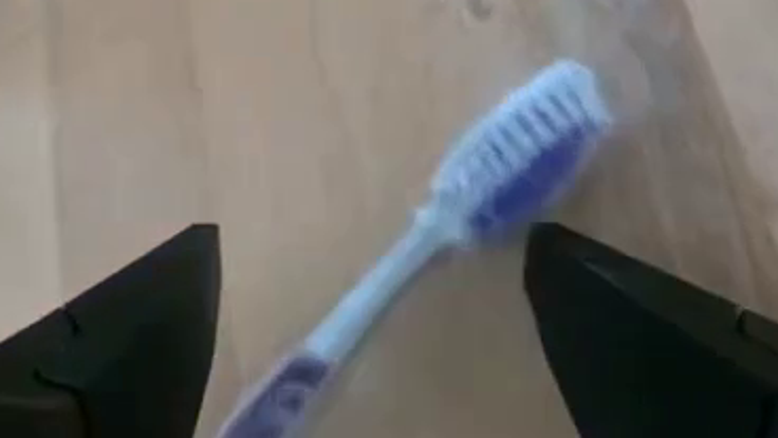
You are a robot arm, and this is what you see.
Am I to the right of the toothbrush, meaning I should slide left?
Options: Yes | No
No
